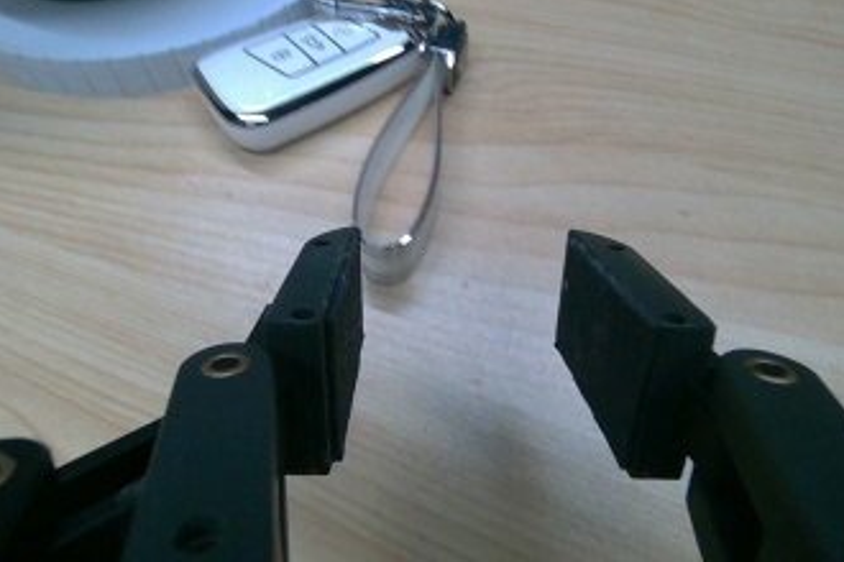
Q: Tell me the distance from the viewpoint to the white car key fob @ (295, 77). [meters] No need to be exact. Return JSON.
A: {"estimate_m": 0.17}
